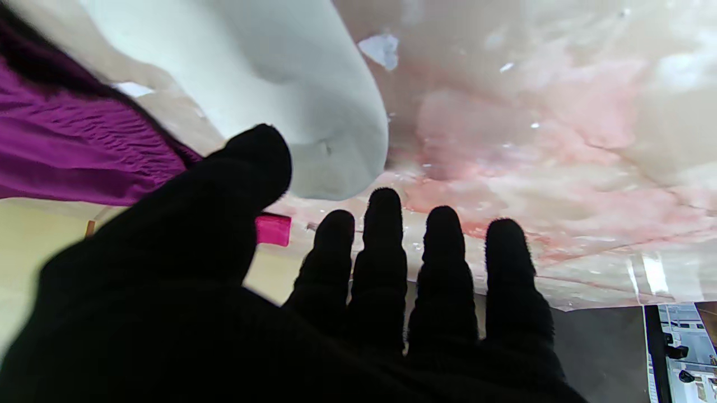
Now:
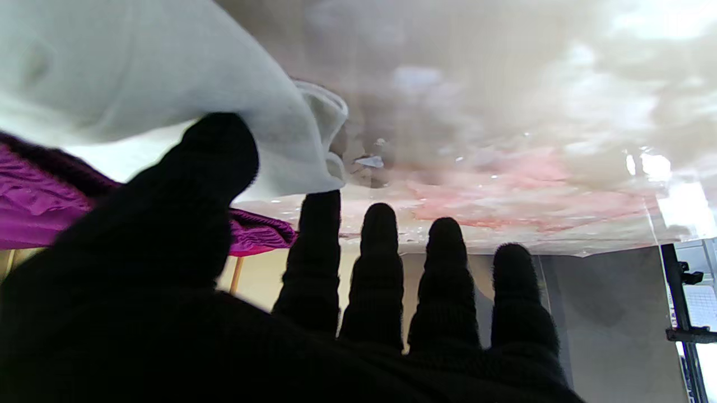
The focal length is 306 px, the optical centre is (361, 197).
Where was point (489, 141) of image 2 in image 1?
[568, 16]
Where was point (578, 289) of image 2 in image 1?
[558, 346]
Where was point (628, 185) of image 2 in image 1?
[689, 176]
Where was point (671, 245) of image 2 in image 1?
[656, 309]
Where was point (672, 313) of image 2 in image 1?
[652, 388]
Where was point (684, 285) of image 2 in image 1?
[668, 359]
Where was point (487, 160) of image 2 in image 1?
[545, 75]
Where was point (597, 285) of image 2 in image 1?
[578, 345]
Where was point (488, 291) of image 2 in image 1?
hidden
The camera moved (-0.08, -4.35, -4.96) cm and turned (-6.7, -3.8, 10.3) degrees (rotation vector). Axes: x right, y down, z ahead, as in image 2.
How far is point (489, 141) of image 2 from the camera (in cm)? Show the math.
Same point in image 1: (568, 16)
Lens distortion: small
Without the rotation = (568, 16) rotated by (6.7, 3.8, -10.3) degrees = (575, -89)
Disparity in y = -89 - 141 = -230 px
Pixels from centre = -89 - 197 = -286 px
Depth = (focal length * move down - pixels from centre * move ahead) / disparity = (306 * (-4.35) - (-286) * (-4.96)) / (-230) = (-1331.1 - 1418.56) / (-230) = -2749.66 / (-230) = 12.0 cm
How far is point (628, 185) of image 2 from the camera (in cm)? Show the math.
Same point in image 1: (689, 176)
Lens distortion: too large to triangulate
Estimated depth: about 16.8 cm
